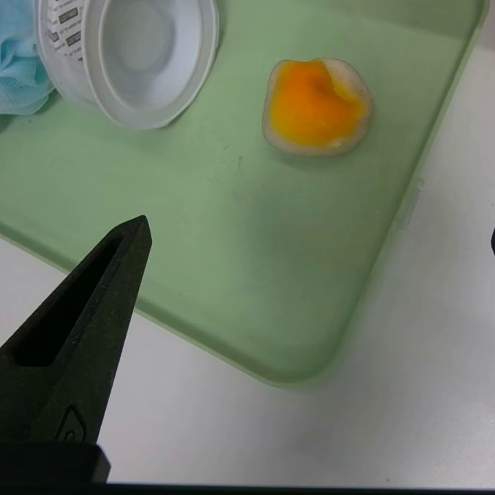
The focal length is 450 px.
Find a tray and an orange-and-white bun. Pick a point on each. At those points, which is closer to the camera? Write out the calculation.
Tray: at (273, 222), depth ~ 27.4 cm
Orange-and-white bun: at (319, 98), depth ~ 23.6 cm
Comparison: 23.6 < 27.4
Closer to the camera: orange-and-white bun
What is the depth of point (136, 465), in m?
0.27
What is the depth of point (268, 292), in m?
0.27
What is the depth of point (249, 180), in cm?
28.3
